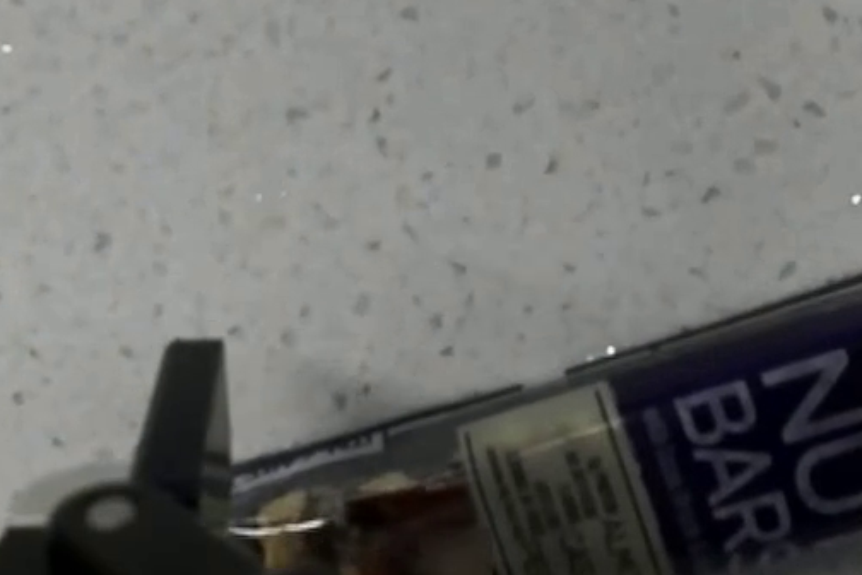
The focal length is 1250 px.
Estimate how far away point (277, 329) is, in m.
0.197
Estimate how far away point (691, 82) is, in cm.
18.3
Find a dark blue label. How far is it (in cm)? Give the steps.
Position in the image: (746, 413)
Opposite edges: (744, 334), (809, 545)
Span in pixels = sqrt((809 - 744)^2 + (545 - 334)^2) = 221 px
Real span ≈ 3.1 cm
Distance = focal length * real span / span in pixels = 1250 * 3.1 / 221 = 17.5 cm
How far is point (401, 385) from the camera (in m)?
0.197
